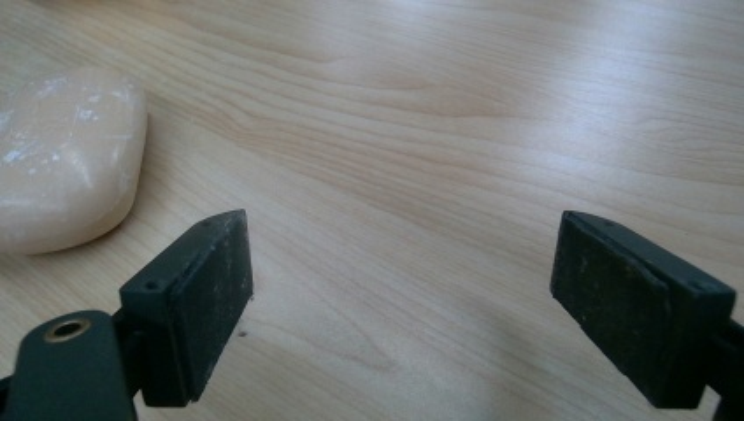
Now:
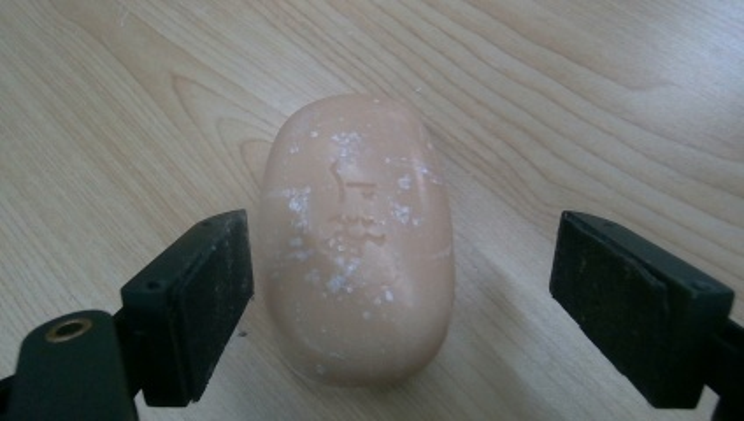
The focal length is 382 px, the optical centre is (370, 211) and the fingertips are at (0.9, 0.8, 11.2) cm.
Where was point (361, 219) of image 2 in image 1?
[48, 120]
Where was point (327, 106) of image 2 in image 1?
[48, 70]
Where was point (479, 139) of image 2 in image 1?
[202, 100]
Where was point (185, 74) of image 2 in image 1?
out of view
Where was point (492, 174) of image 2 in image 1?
[208, 118]
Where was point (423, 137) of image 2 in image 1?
[126, 81]
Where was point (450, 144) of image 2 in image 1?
[178, 106]
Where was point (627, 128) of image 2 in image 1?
[316, 82]
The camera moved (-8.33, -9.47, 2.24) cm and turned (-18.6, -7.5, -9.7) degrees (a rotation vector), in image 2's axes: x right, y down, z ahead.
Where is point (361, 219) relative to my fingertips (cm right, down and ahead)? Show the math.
In image 1: (48, 120)
Lens distortion: small
Without the rotation = (48, 120) rotated by (18.6, 7.5, 9.7) degrees = (114, -65)
Disparity in y = -65 - 219 = -284 px
Pixels from centre = -65 - 211 = -276 px
Depth = (focal length * move down - pixels from centre * move ahead) / disparity = (382 * (-9.47) - (-276) * 2.24) / (-284) = (-3617.54 - (-618.24)) / (-284) = -2999.3 / (-284) = 10.6 cm
Right of the camera = (x - centre x) * depth / focal length = (361 - 370) * 10.6 / 382 = -0.2 cm
Down from the camera = (y - centre y) * depth / focal length = (219 - 211) * 10.6 / 382 = 0.2 cm
Offset = (right, down, depth) - fingertips = (-0.2, 0.2, 10.6) - (0.9, 0.8, 11.2) = (-1.1, -0.6, -0.6) cm
Between the fingers? yes
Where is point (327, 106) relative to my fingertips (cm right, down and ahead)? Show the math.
In image 1: (48, 70)
Lens distortion: small
Without the rotation = (48, 70) rotated by (18.6, 7.5, 9.7) degrees = (110, -130)
Disparity in y = -130 - 106 = -236 px
Pixels from centre = -130 - 211 = -341 px
Depth = (focal length * move down - pixels from centre * move ahead) / disparity = (382 * (-9.47) - (-341) * 2.24) / (-236) = (-3617.54 - (-763.84)) / (-236) = -2853.7 / (-236) = 12.1 cm
Right of the camera = (x - centre x) * depth / focal length = (327 - 370) * 12.1 / 382 = -1.4 cm
Down from the camera = (y - centre y) * depth / focal length = (106 - 211) * 12.1 / 382 = -3.3 cm
Offset = (right, down, depth) - fingertips = (-1.4, -3.3, 12.1) - (0.9, 0.8, 11.2) = (-2.3, -4.1, 0.9) cm
Between the fingers? no
